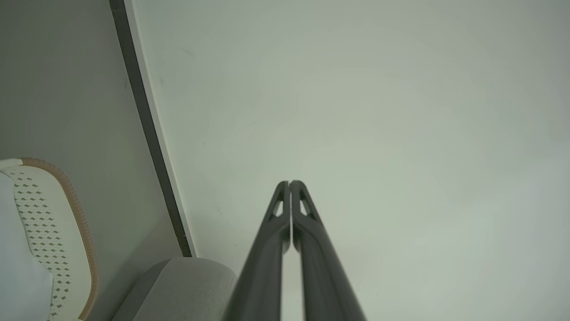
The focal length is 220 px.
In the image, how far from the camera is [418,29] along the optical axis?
55.3cm

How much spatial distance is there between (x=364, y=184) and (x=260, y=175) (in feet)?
1.219

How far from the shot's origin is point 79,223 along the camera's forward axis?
0.351m

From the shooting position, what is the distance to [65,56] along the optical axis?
1.431ft

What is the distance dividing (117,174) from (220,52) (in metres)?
0.451

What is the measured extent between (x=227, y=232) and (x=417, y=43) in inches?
35.63

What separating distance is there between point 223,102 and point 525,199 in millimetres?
1115

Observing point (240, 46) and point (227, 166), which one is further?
point (227, 166)

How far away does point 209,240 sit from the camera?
3.041 feet

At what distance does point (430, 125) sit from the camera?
66.5 centimetres

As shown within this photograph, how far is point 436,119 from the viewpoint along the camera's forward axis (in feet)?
2.151

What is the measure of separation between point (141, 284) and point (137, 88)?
605 millimetres

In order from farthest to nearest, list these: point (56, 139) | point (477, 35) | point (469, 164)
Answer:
point (469, 164)
point (477, 35)
point (56, 139)

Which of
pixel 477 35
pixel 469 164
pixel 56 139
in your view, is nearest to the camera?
pixel 56 139

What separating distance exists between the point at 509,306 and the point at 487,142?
1.002m

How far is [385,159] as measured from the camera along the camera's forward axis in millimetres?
726

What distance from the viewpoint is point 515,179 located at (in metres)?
0.720

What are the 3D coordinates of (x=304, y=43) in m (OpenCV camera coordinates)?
(0.049, -0.344, 0.584)

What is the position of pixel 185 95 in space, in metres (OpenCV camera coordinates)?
(-0.307, -0.230, 0.656)

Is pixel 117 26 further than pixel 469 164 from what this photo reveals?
No

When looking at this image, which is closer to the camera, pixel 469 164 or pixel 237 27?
pixel 237 27

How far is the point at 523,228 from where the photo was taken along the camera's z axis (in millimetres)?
815

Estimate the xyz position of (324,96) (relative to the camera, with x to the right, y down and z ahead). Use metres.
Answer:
(0.113, -0.220, 0.645)
